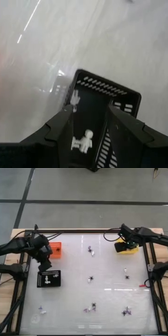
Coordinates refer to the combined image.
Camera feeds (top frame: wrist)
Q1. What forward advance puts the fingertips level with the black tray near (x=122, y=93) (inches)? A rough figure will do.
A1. 5

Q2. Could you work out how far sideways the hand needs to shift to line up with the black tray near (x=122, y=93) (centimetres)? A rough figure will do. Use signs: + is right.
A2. 6

